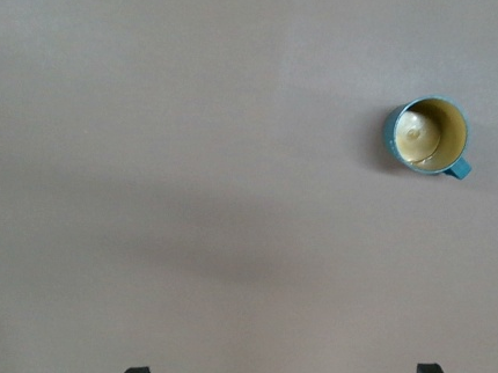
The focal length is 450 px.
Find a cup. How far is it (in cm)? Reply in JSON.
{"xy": [425, 132], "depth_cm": 57.0}
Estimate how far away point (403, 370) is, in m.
0.625
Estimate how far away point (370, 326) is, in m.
0.614
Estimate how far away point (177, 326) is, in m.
0.618
